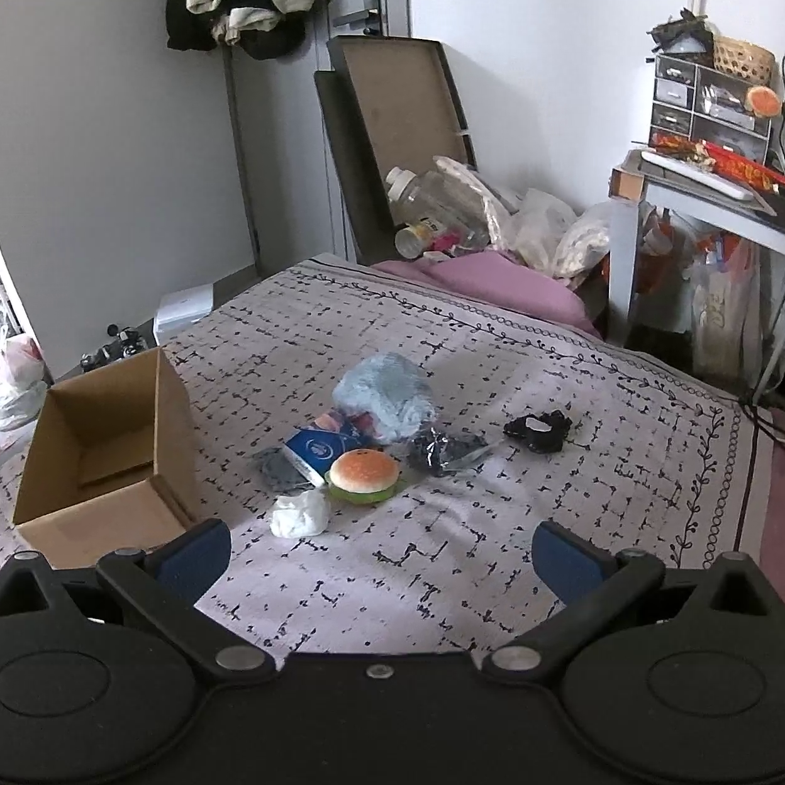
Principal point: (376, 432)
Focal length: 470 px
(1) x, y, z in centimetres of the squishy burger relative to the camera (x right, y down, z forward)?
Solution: (-1.3, 5.7, 39.9)
